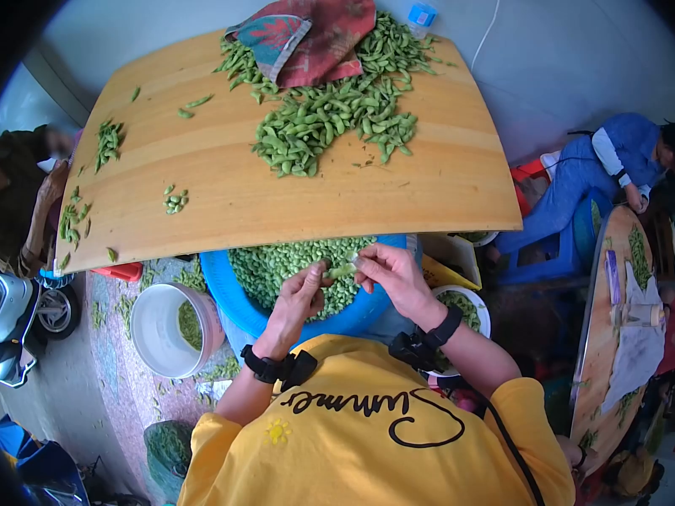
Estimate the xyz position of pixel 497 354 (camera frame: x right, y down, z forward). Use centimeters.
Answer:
(21.0, 13.2, 27.4)

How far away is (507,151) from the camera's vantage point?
1040 millimetres

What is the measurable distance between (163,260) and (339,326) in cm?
97.3

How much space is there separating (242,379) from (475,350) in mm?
308

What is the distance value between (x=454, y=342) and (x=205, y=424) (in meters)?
0.34

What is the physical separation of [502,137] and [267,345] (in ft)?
4.45

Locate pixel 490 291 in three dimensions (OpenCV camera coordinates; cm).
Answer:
(78.9, 18.8, 115.8)

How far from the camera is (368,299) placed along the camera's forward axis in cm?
55.6

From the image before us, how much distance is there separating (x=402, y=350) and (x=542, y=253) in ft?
5.05

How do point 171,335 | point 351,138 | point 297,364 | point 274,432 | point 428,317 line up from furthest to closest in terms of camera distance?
point 171,335 > point 351,138 > point 297,364 > point 428,317 > point 274,432

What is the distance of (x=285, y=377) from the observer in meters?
0.34

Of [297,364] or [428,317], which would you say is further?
[297,364]

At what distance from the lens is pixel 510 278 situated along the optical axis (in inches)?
43.54

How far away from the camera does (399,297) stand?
0.31 metres

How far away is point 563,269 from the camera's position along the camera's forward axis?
788 millimetres

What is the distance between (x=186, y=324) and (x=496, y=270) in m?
1.51

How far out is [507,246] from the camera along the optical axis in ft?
3.41

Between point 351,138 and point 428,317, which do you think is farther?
point 351,138

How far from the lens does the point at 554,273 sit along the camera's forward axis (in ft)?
2.74

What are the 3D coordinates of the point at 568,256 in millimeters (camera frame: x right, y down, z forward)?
(968, -9, 767)

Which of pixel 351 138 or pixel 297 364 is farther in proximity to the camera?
pixel 351 138

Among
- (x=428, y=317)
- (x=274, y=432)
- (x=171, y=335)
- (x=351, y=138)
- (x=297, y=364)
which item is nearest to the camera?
(x=274, y=432)

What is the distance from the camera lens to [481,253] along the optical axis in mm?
1175
